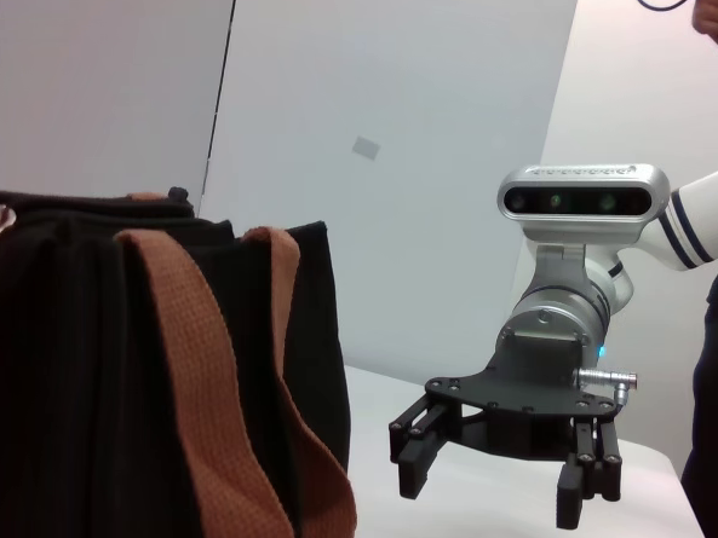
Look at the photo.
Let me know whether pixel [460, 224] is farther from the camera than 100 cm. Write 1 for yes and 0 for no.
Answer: 0
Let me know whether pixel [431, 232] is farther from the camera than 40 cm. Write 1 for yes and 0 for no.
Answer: 1
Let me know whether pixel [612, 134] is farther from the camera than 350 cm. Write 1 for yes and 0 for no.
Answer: 0
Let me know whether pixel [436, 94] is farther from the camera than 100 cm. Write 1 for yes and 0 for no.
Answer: 0
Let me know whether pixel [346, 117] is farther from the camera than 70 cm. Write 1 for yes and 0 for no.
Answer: 1
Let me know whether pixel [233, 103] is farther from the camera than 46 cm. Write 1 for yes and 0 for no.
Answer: 1
